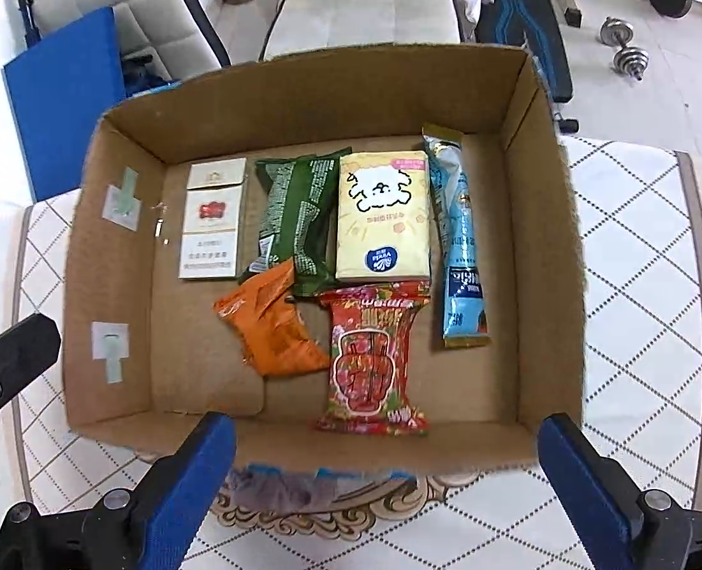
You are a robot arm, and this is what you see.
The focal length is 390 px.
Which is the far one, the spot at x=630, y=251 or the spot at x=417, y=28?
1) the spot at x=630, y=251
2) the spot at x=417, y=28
2

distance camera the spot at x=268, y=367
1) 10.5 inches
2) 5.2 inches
1

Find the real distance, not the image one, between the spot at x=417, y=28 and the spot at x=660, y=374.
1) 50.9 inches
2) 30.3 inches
2

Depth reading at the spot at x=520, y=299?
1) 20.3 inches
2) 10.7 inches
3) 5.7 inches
2

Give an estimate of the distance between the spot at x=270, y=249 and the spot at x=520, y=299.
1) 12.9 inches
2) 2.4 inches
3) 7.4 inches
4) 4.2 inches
3

